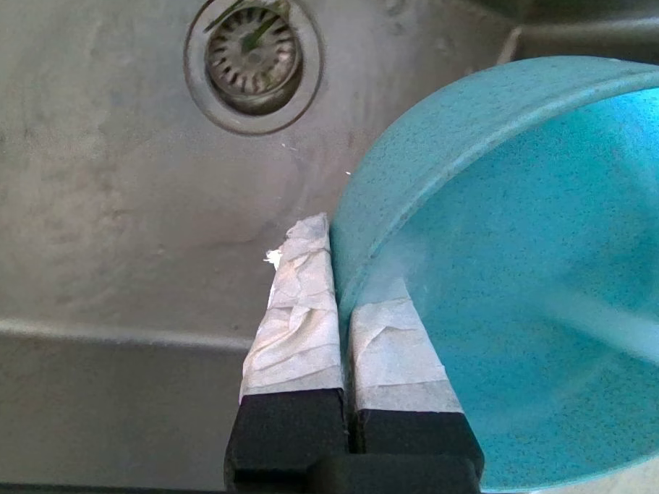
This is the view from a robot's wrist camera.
For this photo, is pixel (211, 458) or the bowl located at (545, 277) closer to the camera?
A: the bowl located at (545, 277)
B: pixel (211, 458)
=> A
which is deeper pixel (121, 10) or pixel (487, 348)
A: pixel (487, 348)
B: pixel (121, 10)
=> B
what is distance between pixel (618, 439) and the bowl located at (545, 277)
A: 3 cm
B: 5 cm
=> B
What is the distance between pixel (634, 313) and pixel (365, 192), measured point to point?
A: 10 cm
B: 4 cm
=> A
Distance of pixel (574, 367) from the lens?
A: 16 cm
B: 9 cm
C: 6 cm
=> A
depth from camera for pixel (618, 439)
A: 29 cm
B: 14 cm
=> B
Pixel (634, 313) or pixel (365, 192): which one is nearer the camera?
A: pixel (634, 313)
B: pixel (365, 192)
=> B
